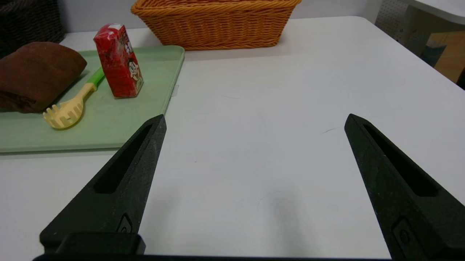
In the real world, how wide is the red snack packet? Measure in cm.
4.9 cm
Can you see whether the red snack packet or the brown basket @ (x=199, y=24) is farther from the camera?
The brown basket, it's more distant.
